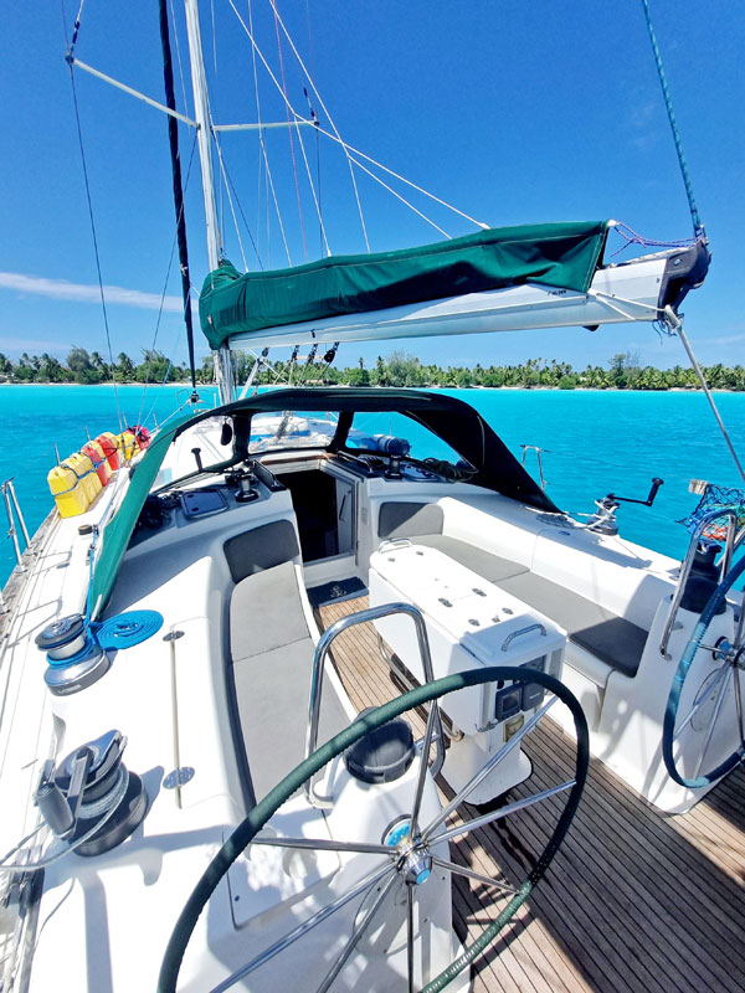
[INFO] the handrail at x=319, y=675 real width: 0.30 m
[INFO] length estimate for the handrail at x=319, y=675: 0.49 m
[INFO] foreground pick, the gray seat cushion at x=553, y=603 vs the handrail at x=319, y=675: the handrail
